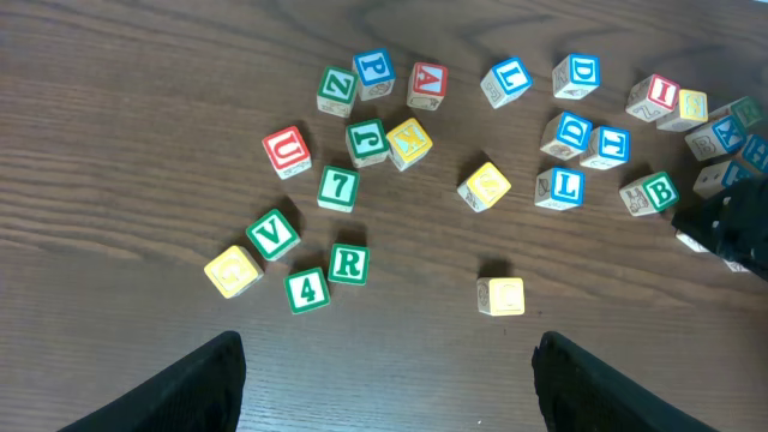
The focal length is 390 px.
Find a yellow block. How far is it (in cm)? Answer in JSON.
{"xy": [409, 139], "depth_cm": 33.2}
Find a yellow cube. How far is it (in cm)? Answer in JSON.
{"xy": [499, 289], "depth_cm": 32.4}
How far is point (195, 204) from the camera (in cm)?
33.1
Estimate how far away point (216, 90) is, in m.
0.347
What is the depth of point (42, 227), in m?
0.313
